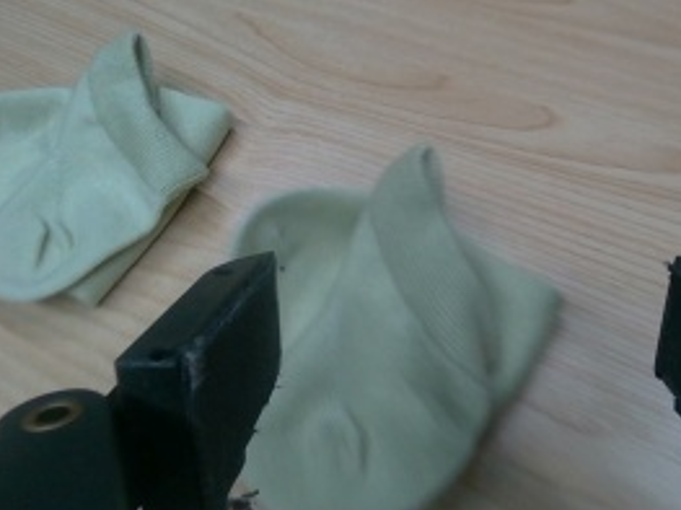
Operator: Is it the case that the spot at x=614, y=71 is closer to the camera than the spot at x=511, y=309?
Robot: no
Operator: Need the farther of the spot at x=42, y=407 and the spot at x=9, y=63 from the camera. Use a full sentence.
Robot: Seen from the camera, of the spot at x=42, y=407 and the spot at x=9, y=63 the further one is the spot at x=9, y=63.
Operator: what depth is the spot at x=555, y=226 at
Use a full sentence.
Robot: Looking through the camera, the spot at x=555, y=226 is about 0.165 m away.
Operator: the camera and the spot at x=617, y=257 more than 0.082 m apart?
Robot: yes
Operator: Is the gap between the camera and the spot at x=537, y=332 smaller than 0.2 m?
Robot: yes
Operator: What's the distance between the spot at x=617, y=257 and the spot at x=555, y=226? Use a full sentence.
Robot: The real-world distance between the spot at x=617, y=257 and the spot at x=555, y=226 is approximately 0.020 m.
